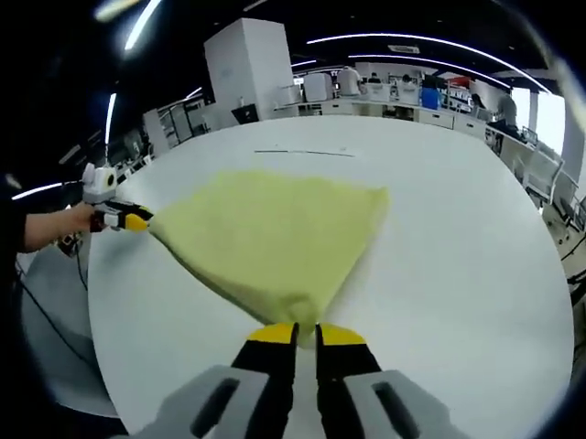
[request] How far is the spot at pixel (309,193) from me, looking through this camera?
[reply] 263 mm, roughly.
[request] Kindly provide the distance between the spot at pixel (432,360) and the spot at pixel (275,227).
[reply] It comes to 203 mm.
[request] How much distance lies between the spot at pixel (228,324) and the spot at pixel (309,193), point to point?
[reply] About 194 mm apart.
